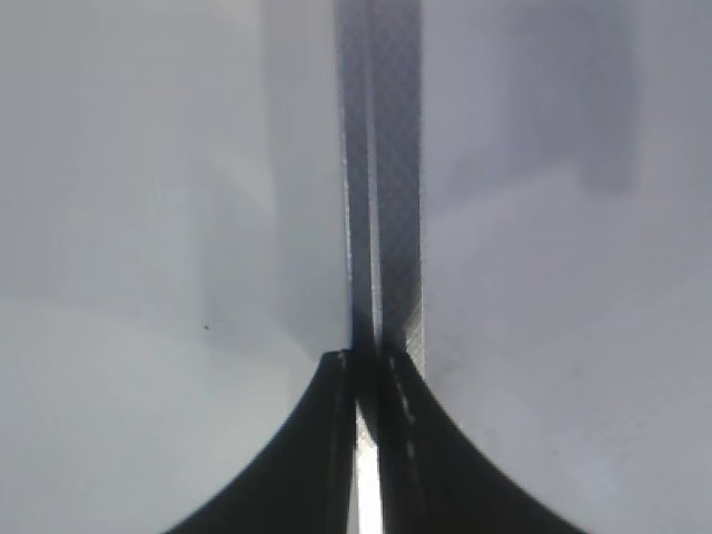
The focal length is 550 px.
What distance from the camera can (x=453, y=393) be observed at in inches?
4.80

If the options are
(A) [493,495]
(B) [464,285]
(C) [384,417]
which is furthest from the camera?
(B) [464,285]

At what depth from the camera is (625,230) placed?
0.375 ft

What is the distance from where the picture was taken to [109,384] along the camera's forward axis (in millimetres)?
122

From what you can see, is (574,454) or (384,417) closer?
(384,417)

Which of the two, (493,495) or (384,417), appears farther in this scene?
(384,417)

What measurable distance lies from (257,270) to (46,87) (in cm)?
5.4

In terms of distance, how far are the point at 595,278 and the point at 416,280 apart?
0.124 feet

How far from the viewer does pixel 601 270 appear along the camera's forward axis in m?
0.116

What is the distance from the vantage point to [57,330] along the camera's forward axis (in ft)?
0.390

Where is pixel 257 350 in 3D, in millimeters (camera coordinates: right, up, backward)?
(-22, -23, -121)

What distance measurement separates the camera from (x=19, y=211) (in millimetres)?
113

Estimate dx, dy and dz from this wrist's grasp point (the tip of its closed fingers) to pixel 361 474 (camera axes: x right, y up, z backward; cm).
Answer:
(-0.2, -1.7, -0.7)

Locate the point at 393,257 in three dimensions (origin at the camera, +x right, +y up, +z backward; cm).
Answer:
(0.8, -0.2, -11.7)

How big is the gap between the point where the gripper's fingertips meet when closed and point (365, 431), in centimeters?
0.8

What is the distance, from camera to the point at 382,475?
3.99 inches

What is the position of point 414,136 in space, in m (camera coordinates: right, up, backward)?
(0.012, 0.023, -0.112)

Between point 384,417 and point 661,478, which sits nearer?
point 384,417

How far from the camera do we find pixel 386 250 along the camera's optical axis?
117mm

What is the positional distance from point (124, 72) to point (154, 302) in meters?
0.047

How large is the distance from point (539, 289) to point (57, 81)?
4.16 inches

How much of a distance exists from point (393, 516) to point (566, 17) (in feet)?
0.308

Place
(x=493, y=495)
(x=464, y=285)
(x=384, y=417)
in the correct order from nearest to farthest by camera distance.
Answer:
1. (x=493, y=495)
2. (x=384, y=417)
3. (x=464, y=285)

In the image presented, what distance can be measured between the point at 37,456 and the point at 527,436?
111 millimetres

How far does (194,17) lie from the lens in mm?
105

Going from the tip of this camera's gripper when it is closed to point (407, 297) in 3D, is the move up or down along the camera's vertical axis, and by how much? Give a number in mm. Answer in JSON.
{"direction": "up", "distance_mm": 25}

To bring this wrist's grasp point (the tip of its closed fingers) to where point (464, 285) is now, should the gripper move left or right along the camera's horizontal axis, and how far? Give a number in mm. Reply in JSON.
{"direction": "right", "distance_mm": 20}
